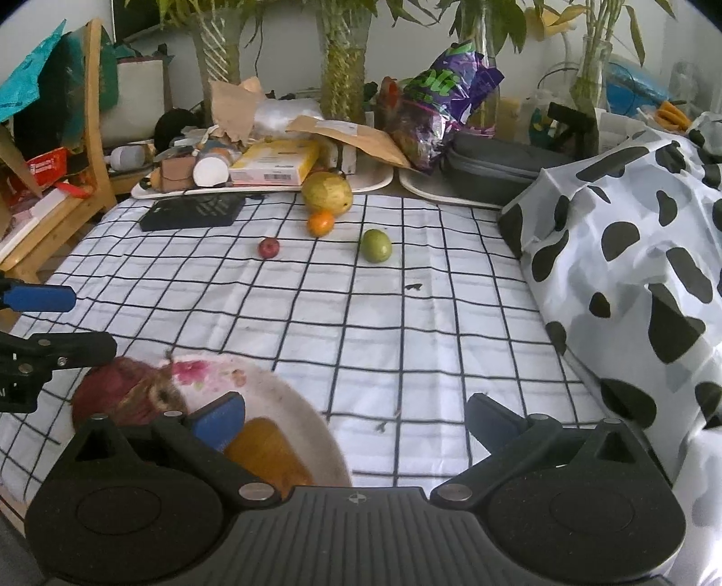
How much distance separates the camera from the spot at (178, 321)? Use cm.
approx. 27.7 cm

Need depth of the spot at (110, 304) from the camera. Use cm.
approx. 29.2 cm

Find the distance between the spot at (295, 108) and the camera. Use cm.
approx. 49.7 cm

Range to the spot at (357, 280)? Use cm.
approx. 31.6 cm

